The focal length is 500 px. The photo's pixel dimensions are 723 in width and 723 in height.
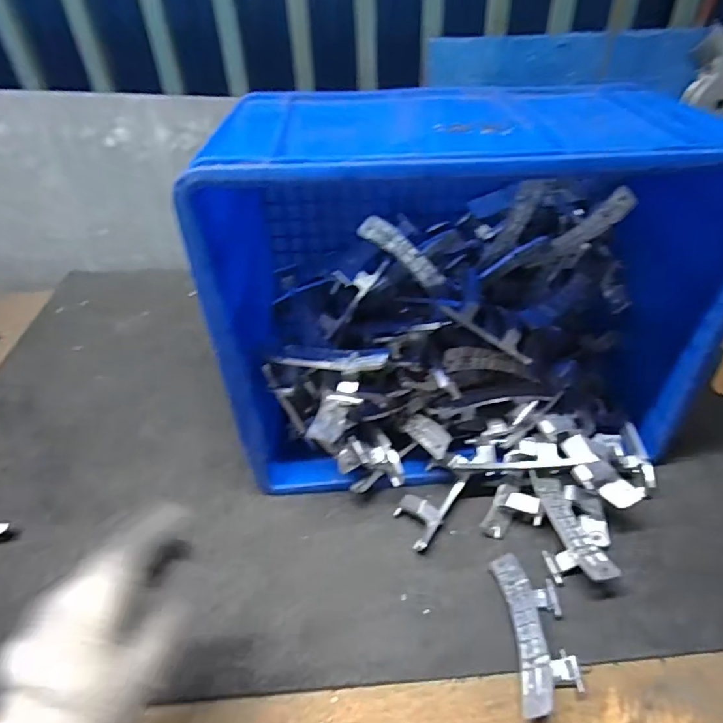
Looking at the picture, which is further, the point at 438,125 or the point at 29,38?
the point at 29,38

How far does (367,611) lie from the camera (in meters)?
0.52

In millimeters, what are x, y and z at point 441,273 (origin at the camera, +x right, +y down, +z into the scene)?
(107, -115, 649)

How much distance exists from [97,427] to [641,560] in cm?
73.9

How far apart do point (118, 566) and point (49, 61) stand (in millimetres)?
928

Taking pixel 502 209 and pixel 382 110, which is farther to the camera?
pixel 502 209

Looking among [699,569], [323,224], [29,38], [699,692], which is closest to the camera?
[699,692]

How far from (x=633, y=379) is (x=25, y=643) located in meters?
0.68

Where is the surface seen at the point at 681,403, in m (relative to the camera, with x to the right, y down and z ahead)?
(0.381, 0.050, 0.567)

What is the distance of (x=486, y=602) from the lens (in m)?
0.52

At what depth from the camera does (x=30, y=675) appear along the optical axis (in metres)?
0.31

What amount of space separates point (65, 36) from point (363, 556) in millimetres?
969

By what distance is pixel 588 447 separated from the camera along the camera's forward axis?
0.59 metres

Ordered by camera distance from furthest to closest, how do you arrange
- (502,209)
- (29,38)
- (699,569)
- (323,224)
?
1. (29,38)
2. (323,224)
3. (502,209)
4. (699,569)

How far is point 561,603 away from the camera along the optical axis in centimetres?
51.0

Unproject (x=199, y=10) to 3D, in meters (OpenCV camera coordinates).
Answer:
(-0.279, -0.612, 0.893)

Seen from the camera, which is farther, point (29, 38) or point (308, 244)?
point (29, 38)

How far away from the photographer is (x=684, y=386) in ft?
1.82

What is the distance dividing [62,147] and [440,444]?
854 millimetres

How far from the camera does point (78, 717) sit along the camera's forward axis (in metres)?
0.30

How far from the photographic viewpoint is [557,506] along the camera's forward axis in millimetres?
561

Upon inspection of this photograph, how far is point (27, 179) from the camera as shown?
946 mm

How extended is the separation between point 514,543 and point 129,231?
938mm
